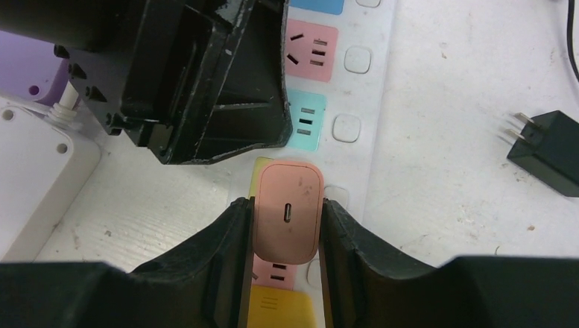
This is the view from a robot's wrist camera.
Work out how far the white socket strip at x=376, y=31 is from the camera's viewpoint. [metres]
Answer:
Approx. 0.193 metres.
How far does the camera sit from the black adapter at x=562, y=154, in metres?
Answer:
Approx. 0.195 metres.
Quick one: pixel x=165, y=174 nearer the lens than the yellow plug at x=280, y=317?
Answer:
No.
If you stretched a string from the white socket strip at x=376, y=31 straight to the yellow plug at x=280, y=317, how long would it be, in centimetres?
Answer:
Approx. 16.7 centimetres.
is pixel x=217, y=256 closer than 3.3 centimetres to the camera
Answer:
No.
